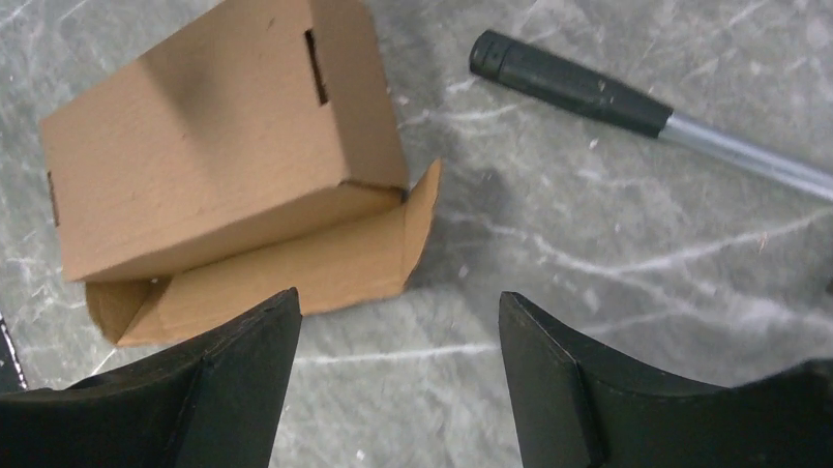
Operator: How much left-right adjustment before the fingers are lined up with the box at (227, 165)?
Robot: About 7.4 centimeters to the left, I think.
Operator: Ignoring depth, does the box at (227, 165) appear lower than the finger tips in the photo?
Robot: Nope.
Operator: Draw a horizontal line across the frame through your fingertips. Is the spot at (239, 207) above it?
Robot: Yep.
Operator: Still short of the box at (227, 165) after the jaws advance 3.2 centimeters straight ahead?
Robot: Yep.
